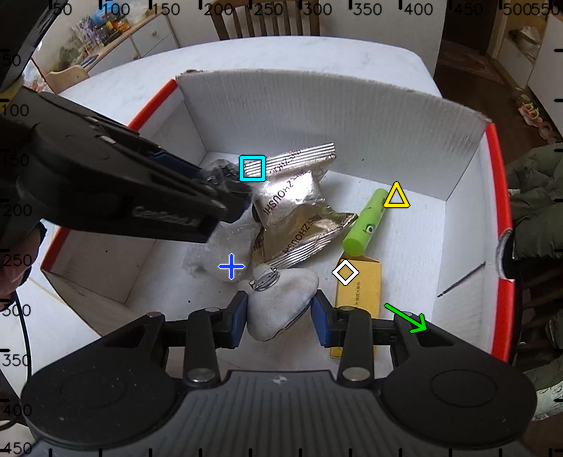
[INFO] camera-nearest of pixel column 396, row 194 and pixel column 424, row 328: pixel column 424, row 328
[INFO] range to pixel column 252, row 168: 21.1 cm
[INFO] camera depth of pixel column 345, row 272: 17.3 cm
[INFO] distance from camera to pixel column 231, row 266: 19.7 cm
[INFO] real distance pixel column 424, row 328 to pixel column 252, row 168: 17.5 cm
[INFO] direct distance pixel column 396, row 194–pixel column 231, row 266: 15.8 cm
